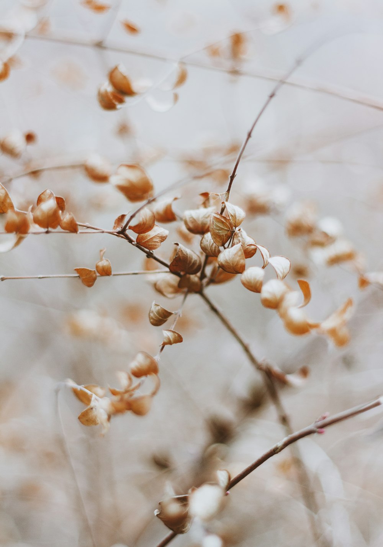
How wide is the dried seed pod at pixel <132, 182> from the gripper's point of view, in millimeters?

about 13 millimeters

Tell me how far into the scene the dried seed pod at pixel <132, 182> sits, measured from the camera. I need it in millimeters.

about 199 millimeters

